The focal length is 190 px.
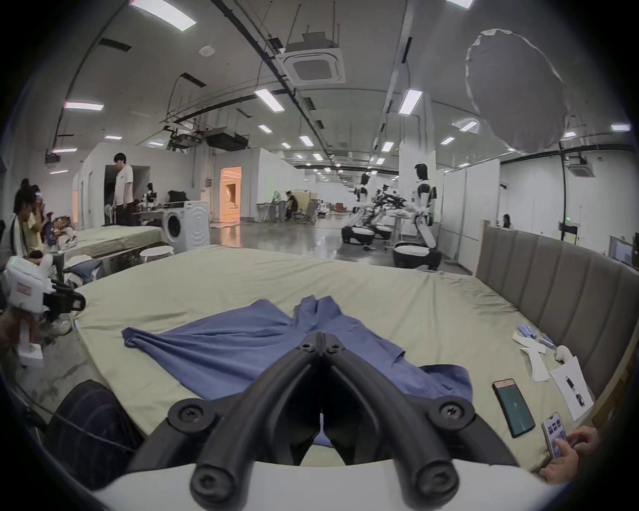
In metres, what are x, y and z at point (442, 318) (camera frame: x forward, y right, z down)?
(0.536, 0.419, 0.215)

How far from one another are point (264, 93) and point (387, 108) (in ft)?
13.193

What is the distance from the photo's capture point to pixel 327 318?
0.528 m

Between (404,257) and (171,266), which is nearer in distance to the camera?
(171,266)

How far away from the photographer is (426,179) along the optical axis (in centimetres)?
230.5

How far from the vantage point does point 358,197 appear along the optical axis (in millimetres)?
3929

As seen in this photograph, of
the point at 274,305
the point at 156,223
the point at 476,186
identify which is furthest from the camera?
the point at 156,223

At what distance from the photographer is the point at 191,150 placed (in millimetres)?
6079

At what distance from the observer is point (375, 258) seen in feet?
10.218

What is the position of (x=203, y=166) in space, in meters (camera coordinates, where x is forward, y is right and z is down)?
(6.375, -4.818, -3.733)

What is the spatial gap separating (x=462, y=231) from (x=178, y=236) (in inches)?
188.07

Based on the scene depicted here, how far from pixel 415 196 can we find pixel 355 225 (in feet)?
6.338

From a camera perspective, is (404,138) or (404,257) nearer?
(404,257)

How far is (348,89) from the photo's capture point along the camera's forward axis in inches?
197.83

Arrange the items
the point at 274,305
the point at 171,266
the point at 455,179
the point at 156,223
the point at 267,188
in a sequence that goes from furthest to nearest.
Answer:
the point at 267,188
the point at 455,179
the point at 156,223
the point at 171,266
the point at 274,305

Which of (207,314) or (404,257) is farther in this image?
(404,257)

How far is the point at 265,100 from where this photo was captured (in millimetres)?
3464

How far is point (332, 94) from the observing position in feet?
17.679

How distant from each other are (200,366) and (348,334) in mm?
360

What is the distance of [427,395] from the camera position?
25.7 centimetres

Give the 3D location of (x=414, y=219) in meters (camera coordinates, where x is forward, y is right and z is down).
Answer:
(2.502, 1.378, -0.528)

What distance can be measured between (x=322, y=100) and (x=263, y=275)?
26.394ft

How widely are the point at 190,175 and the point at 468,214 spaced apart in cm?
935.2
